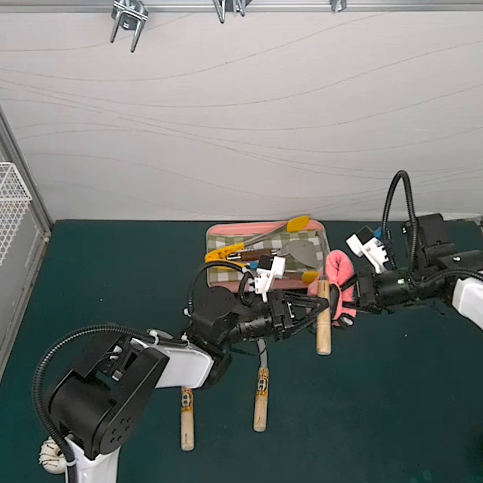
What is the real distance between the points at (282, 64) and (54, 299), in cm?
72.7
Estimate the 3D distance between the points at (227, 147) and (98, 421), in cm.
76.3
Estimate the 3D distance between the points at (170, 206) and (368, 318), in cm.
64.0
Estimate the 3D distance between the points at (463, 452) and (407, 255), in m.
0.409
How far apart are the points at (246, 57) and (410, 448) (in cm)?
81.9
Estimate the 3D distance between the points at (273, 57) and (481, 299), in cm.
62.3
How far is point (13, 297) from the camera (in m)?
1.135
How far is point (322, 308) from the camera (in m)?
0.793
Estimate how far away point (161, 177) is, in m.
1.150
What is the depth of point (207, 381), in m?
0.728
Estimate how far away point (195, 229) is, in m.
1.207
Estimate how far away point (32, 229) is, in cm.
123.2
